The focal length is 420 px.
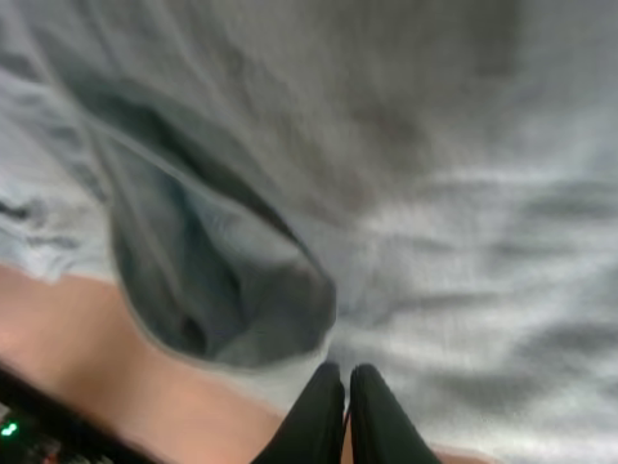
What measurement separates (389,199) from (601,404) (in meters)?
0.07

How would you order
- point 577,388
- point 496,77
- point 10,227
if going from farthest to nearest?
point 10,227
point 577,388
point 496,77

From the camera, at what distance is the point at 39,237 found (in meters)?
0.22

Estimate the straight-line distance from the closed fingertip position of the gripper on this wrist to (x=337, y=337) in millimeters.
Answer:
45

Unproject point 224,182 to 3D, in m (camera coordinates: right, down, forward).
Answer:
(-0.025, -0.015, 0.128)

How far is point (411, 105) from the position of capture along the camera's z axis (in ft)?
0.28

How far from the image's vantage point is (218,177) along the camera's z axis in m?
0.13

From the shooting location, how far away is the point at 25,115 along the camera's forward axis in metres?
0.16

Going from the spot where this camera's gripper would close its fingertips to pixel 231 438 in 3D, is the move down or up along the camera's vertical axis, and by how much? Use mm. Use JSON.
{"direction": "down", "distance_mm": 106}

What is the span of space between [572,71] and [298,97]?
57 millimetres

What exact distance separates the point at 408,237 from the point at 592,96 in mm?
51

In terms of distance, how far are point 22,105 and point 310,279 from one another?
0.12m

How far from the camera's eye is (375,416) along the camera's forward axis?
0.07 meters

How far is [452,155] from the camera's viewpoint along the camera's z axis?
0.09 m

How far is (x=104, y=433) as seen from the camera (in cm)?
43.5

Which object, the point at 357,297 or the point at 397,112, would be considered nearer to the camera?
the point at 397,112

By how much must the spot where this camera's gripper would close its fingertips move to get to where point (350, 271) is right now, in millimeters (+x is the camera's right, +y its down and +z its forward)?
(5, -23, 30)

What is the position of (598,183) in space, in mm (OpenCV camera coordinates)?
(55, -9, 74)

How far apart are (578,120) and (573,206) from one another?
18 millimetres

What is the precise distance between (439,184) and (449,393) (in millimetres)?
70

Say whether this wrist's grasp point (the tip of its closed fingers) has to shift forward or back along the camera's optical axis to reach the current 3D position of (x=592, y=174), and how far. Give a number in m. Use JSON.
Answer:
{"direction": "back", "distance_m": 0.021}

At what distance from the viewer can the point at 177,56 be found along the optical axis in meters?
0.11

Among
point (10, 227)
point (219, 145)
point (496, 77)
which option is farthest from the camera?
point (10, 227)

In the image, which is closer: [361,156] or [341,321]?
[361,156]

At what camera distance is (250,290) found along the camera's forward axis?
0.14 meters

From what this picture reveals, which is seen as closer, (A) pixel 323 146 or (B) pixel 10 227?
(A) pixel 323 146

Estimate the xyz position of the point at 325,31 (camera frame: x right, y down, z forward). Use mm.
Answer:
(4, -42, 87)
